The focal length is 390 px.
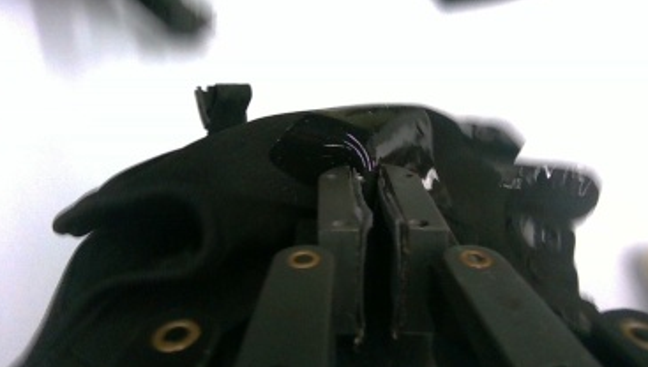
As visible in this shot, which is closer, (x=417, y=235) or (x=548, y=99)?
(x=417, y=235)

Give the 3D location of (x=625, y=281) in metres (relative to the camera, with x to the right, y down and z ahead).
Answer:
(0.134, 0.044, 0.167)

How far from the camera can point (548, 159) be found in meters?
0.189

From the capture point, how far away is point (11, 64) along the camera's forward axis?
17.6cm

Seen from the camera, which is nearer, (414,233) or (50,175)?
(414,233)

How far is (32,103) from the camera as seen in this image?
17.1cm

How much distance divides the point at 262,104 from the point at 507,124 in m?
0.125

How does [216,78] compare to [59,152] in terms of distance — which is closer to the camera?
[59,152]

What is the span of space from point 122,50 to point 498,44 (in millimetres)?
201

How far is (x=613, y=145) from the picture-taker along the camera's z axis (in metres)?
0.197

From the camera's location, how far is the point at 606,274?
168 millimetres

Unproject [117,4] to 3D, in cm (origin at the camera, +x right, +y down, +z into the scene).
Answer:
(-10.6, -9.2, 19.6)

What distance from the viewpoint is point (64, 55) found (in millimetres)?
182

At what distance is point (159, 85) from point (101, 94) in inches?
1.01

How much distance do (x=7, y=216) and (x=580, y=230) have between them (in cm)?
24.4

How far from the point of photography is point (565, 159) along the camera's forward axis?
0.190 m

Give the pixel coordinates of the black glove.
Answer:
(179, 221)

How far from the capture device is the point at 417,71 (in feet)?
0.662
